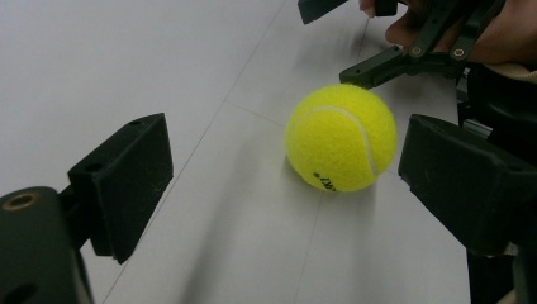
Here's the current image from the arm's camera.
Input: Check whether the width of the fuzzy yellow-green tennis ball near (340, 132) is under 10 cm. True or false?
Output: True.
